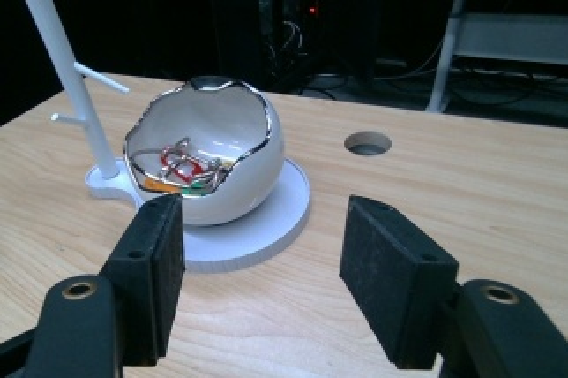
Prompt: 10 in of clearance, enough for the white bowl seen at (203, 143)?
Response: yes

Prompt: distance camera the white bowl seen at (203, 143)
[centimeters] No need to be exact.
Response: approx. 38 cm

